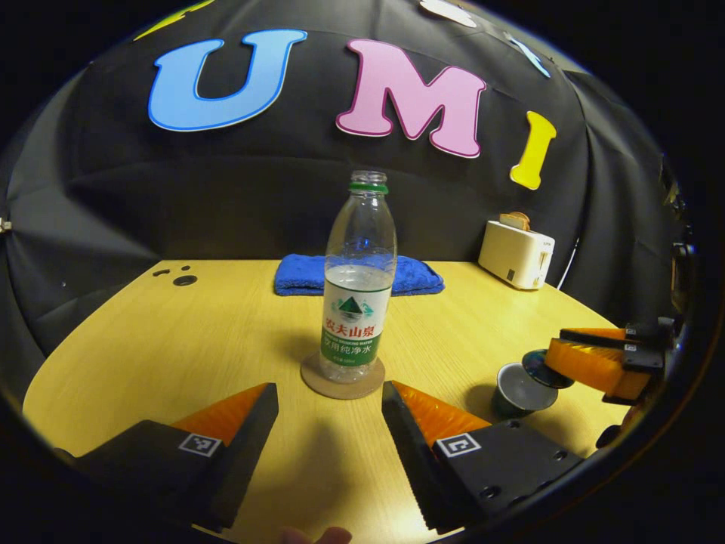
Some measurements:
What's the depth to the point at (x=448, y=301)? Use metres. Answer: It's about 0.483 m away.
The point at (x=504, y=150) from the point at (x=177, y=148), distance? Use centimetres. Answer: About 84.3 cm apart.
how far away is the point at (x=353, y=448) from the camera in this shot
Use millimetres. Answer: Estimated at 164 mm.
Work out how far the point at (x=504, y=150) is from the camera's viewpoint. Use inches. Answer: 21.4 in or so.
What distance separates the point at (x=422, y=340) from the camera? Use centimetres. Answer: That's 35.0 cm.
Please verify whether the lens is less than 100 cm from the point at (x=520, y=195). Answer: yes
